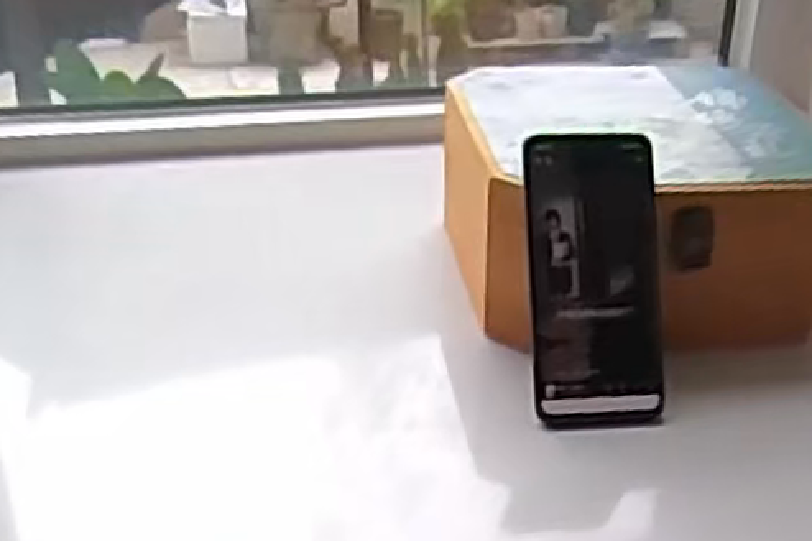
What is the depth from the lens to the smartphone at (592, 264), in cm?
68.9
